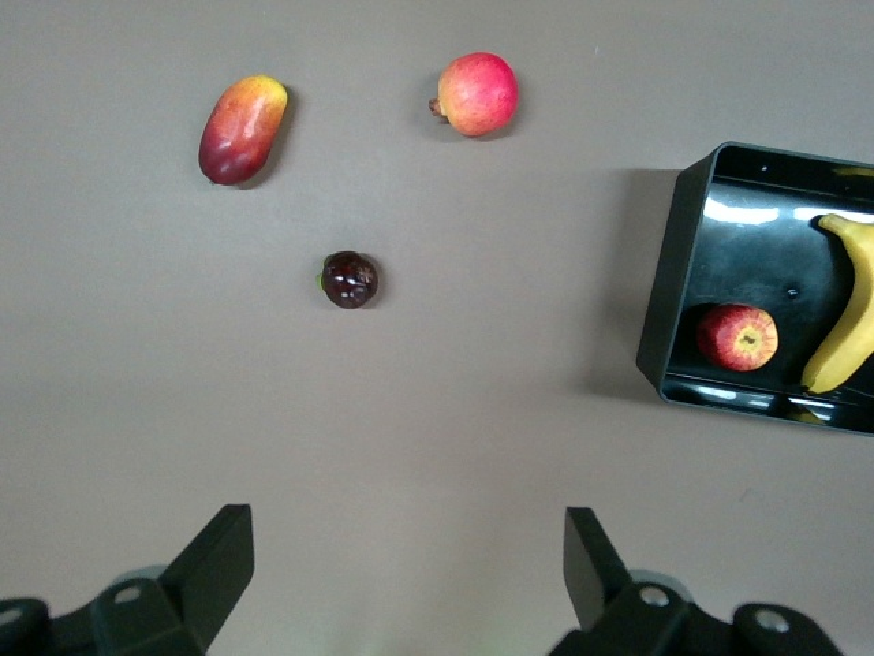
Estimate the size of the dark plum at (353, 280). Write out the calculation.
Physical size ~ 6.1 cm
Opposite edges: (318, 280), (377, 280)
Size in the image = 377 - 318 = 59 px
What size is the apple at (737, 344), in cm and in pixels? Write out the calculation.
Physical size ~ 6.7 cm
Opposite edges: (737, 304), (737, 371)
Size in the image = 371 - 304 = 67 px
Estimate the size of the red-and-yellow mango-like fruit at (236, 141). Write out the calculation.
Physical size ~ 11.4 cm
Opposite edges: (220, 183), (261, 76)
Size in the image = sqrt((261 - 220)**2 + (183 - 76)**2) = 115 px
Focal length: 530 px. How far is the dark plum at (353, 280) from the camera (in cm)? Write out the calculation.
Distance from the camera = focal length * physical size / size in the image = 530 * 6.1 / 59 = 54.8 cm
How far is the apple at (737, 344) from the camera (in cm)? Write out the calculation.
Distance from the camera = focal length * physical size / size in the image = 530 * 6.7 / 67 = 53.0 cm
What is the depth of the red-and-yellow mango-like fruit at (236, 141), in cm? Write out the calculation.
Distance from the camera = focal length * physical size / size in the image = 530 * 11.4 / 115 = 52.5 cm
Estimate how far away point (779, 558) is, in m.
0.632
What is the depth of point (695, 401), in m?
0.603
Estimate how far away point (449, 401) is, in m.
0.616
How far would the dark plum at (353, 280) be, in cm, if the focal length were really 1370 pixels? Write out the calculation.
Distance from the camera = focal length * physical size / size in the image = 1370 * 6.1 / 59 = 141.6 cm
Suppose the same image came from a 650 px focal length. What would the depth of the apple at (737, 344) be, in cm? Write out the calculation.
Distance from the camera = focal length * physical size / size in the image = 650 * 6.7 / 67 = 65.0 cm
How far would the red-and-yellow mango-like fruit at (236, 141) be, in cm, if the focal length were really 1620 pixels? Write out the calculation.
Distance from the camera = focal length * physical size / size in the image = 1620 * 11.4 / 115 = 160.6 cm
